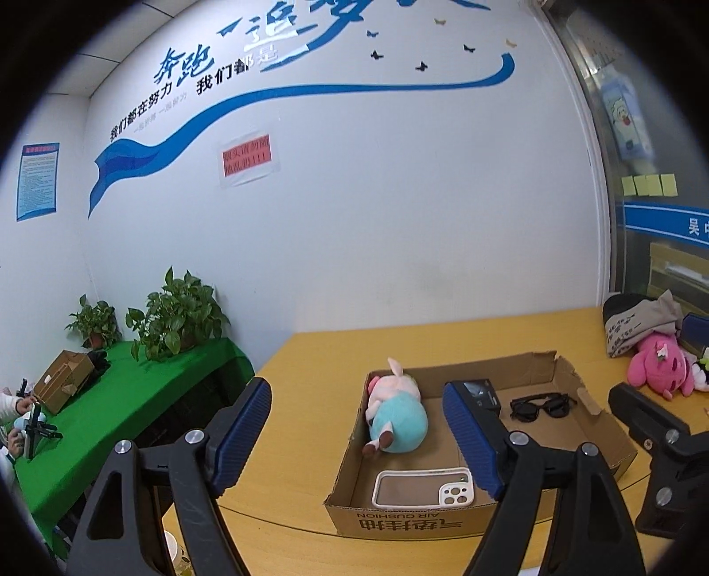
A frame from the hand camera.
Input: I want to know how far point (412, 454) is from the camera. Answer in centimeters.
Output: 41.2 centimeters
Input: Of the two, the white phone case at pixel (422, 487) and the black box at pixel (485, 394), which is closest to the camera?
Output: the white phone case
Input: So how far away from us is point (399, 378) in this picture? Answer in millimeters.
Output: 500 millimeters
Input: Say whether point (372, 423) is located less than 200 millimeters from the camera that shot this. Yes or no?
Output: no
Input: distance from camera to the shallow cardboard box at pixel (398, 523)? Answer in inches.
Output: 9.7 inches
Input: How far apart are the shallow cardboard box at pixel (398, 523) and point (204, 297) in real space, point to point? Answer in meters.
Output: 1.055 meters
